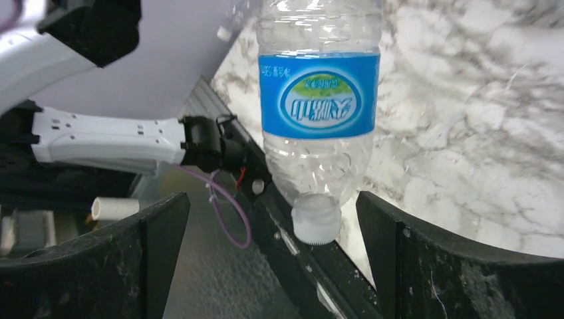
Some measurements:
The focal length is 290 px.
**Find the real distance, not the image one, between the surface at (463, 151) and the surface at (499, 215). Use centimetres.**
Straight line: 8.2 cm.

**Find the real distance, not the image one, between the surface at (251, 195) and the surface at (167, 64). Use centimetres.**
Straight line: 39.2 cm.

**Find the real distance, not the image one, between the surface at (205, 258) and the surface at (132, 124). Use centimetres.**
Straight line: 32.4 cm.

**Hey, which is nearer the camera, the surface at (499, 215) or the surface at (167, 64)?**
It's the surface at (499, 215).

**How far off is the surface at (463, 151) from whoever took this picture (centimetres)?**
35.2 cm or so.

